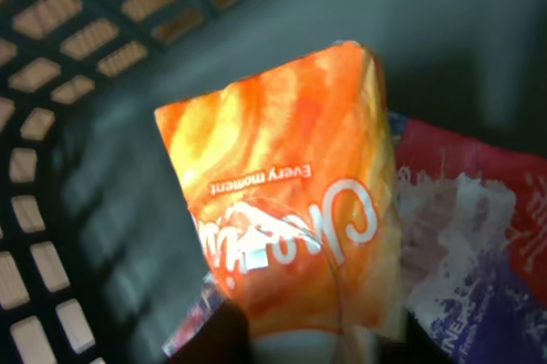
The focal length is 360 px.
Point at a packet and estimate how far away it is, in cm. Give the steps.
Position in the image: (277, 142)
Edge pixels: (259, 74), (349, 323)
Size in pixels = sqrt((349 - 259)^2 + (323 - 74)^2) = 265 px
Physical size ≈ 5.3 cm
Depth = focal length * physical size / size in pixels = 360 * 5.3 / 265 = 7.2 cm
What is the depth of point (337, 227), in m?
0.07
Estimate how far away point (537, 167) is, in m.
0.13
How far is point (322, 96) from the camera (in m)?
0.07
